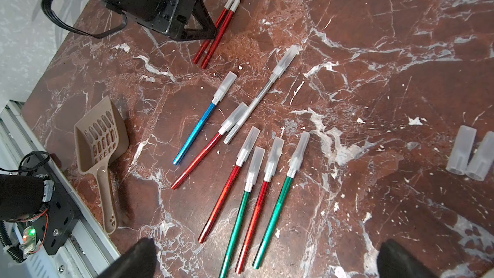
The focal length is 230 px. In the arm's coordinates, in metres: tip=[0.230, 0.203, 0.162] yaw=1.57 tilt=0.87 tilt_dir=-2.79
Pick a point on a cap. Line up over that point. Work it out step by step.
Cap: pixel (277, 144)
Where the gripper would land: (322, 222)
Offset right in the picture ≈ -0.043 m
Offset up in the picture ≈ 0.077 m
Picture right, in the arm's axes = (cos(yaw), sin(yaw)) = (cos(1.57), sin(1.57)) = (0.001, 1.000)
Picture up, in the arm's axes = (-sin(yaw), cos(yaw)) = (-1.000, 0.001)
Move = offset right · picture right + offset up · picture up = -0.043 · (0.001, 1.000) + 0.077 · (-1.000, 0.001) = (-0.077, -0.043) m
Target = tip + move = (0.230, 0.203) + (-0.077, -0.043) = (0.153, 0.160) m
Distance to move = √((-0.077)² + (-0.043)²) = 0.088 m
Lined up before moving (within 0.02 m)? 0.088 ≥ 0.02, so no
